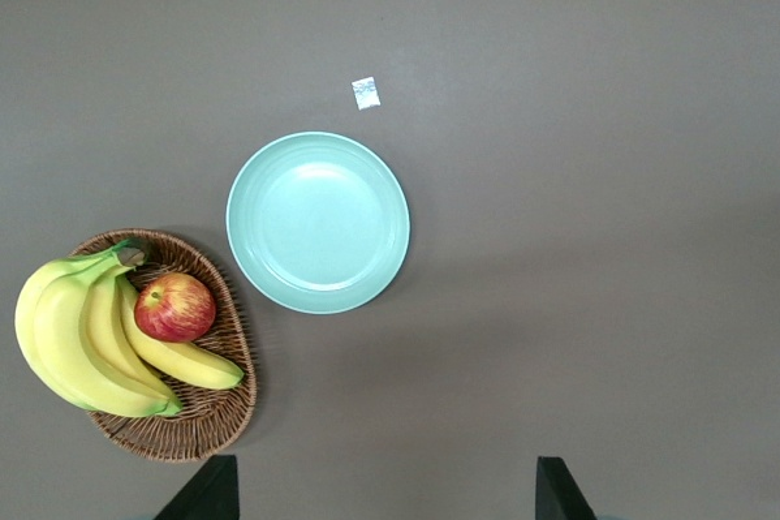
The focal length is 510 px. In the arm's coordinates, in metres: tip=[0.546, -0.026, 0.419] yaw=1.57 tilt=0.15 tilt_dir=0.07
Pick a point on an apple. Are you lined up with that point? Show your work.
Apple: pixel (175, 310)
Spot straight below the gripper: (406, 246)
Gap right in the image ≈ -0.238 m
Gap up in the image ≈ -0.051 m
Image right, in the arm's axes = (cos(yaw), sin(yaw)) = (cos(1.57), sin(1.57)) = (0.001, 1.000)
Image up, in the arm's axes = (-sin(yaw), cos(yaw)) = (-1.000, 0.001)
Move = gap right * image right + gap up * image up = -0.238 * (0.001, 1.000) + (-0.051) * (-1.000, 0.001) = (0.051, -0.238) m
Target = tip + move = (0.546, -0.026) + (0.051, -0.238) = (0.597, -0.264) m
Length of the move = sqrt(0.051^2 + (-0.238)^2) = 0.243 m
Lined up (within 0.02 m)? 0.243 >= 0.02, so no
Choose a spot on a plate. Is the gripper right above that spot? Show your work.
Plate: pixel (317, 211)
Spot straight below the gripper: (406, 246)
Gap right in the image ≈ -0.100 m
Gap up in the image ≈ 0.038 m
Image right, in the arm's axes = (cos(yaw), sin(yaw)) = (cos(1.57), sin(1.57)) = (0.001, 1.000)
Image up, in the arm's axes = (-sin(yaw), cos(yaw)) = (-1.000, 0.001)
Move = gap right * image right + gap up * image up = -0.100 * (0.001, 1.000) + 0.038 * (-1.000, 0.001) = (-0.038, -0.100) m
Target = tip + move = (0.546, -0.026) + (-0.038, -0.100) = (0.508, -0.126) m
Length of the move = sqrt((-0.038)^2 + (-0.100)^2) = 0.107 m
Lined up (within 0.02 m)? 0.107 >= 0.02, so no
